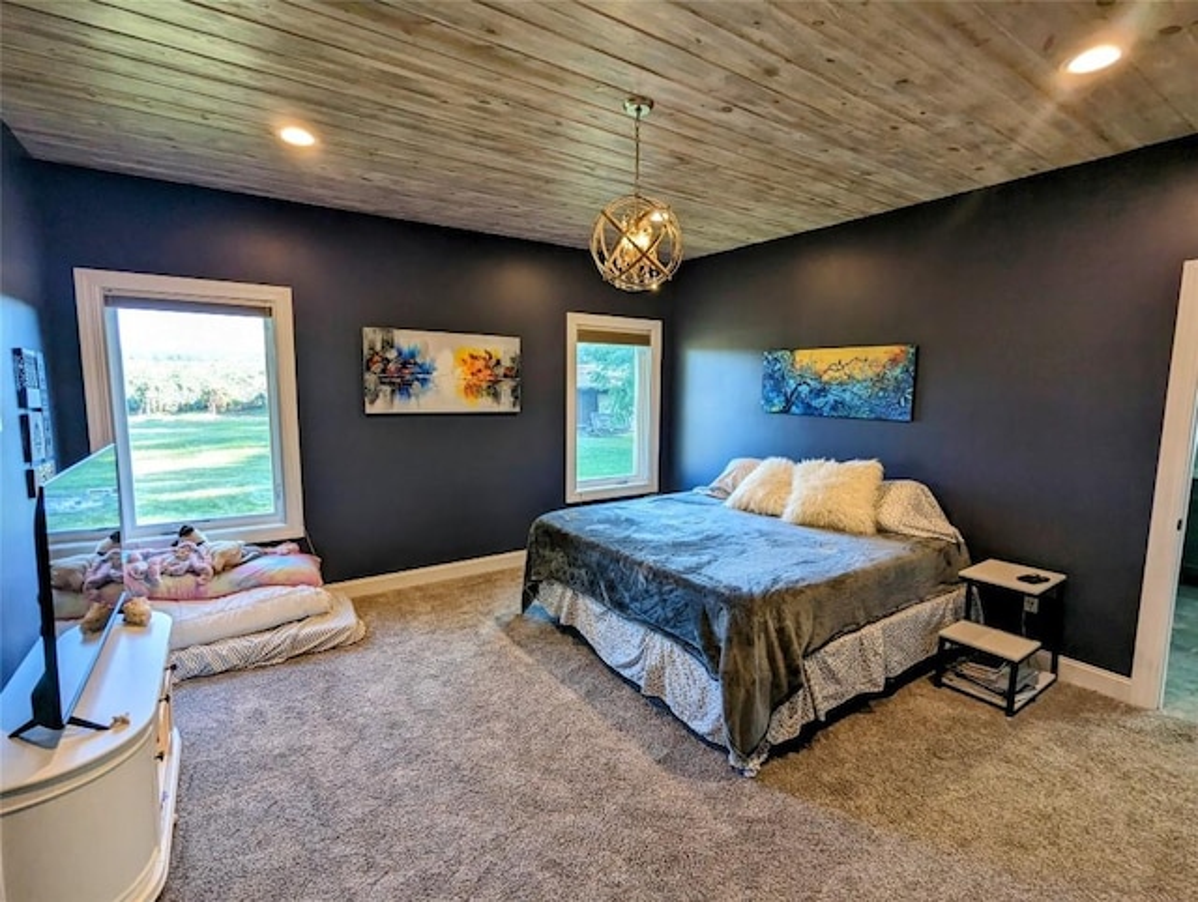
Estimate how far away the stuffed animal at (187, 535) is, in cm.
327.3
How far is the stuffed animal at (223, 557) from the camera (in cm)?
325.4
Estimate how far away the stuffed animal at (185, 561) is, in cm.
312.3
